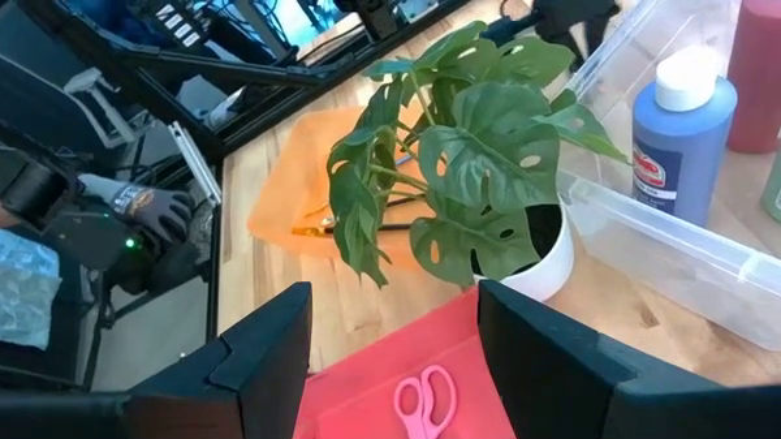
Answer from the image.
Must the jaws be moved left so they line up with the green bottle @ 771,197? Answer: no
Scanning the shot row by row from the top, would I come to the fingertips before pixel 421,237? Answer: no
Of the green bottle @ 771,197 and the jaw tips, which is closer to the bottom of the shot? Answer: the jaw tips
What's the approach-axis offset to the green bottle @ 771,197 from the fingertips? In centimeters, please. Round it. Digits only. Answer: 20
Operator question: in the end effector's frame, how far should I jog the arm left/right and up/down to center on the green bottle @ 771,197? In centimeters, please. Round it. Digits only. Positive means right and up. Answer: [29, -3]
